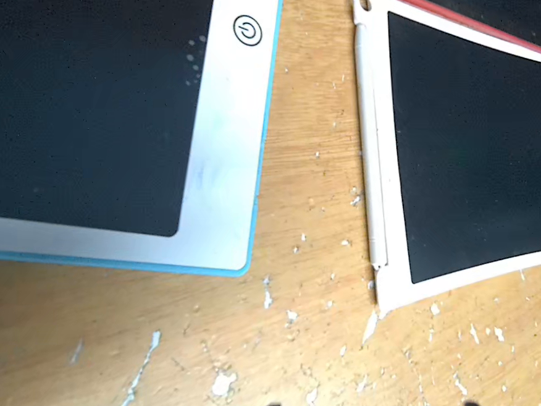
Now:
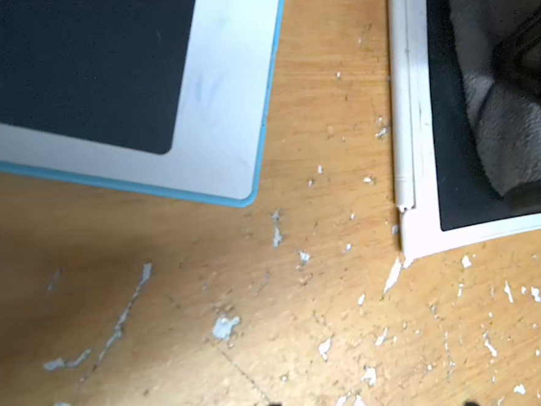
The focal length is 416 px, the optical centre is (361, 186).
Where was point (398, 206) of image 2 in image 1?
[373, 264]
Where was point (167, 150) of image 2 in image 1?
[173, 233]
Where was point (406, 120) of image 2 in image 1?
[376, 189]
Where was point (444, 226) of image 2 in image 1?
[414, 279]
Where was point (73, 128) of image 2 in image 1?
[96, 220]
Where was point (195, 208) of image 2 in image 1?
[197, 280]
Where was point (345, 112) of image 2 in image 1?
[323, 186]
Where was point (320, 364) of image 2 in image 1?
out of view
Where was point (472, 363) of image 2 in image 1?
[445, 402]
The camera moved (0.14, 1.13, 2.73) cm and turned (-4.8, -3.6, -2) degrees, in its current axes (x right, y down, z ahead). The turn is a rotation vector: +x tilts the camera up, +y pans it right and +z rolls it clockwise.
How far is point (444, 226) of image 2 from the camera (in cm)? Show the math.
Match in image 1: (414, 279)
Lens distortion: small, but non-square pixels can throw off triangulation
Depth by eye ≈ 19.7 cm
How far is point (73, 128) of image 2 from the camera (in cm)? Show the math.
Match in image 1: (96, 220)
Lens distortion: small
Without the rotation = (96, 220) rotated by (4.8, 3.6, 2) degrees = (132, 176)
Shift in x = 132 - 73 = 59 px
Pixels from centre = 132 - 361 = -229 px
Depth = (focal length × move right - pixels from centre × move ahead) / shift = (416 × 0.14 - (-229) × 2.73) / 59 = (58.24 - (-625.17)) / 59 = 683.41 / 59 = 11.6 cm
